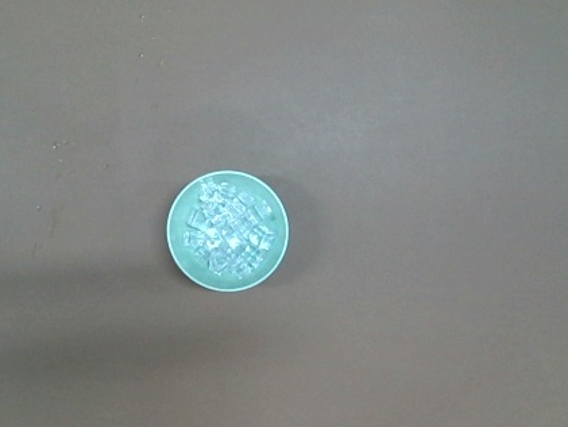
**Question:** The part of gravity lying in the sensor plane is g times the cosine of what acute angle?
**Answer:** ~85 deg

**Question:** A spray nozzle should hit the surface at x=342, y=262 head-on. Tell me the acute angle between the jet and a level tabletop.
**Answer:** ~90 deg

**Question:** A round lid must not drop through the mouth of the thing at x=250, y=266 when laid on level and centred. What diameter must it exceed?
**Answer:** ~5.0 inches

